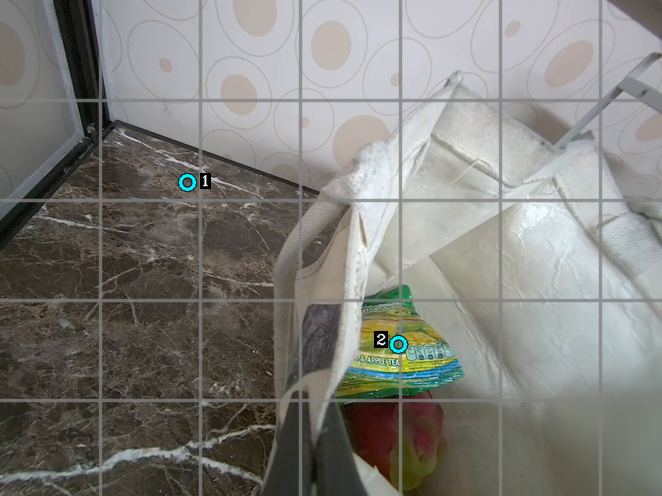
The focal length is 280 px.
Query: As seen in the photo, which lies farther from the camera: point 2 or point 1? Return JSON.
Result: {"estimate": "point 1"}
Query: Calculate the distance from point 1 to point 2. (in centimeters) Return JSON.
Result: {"estimate_cm": 36.6}
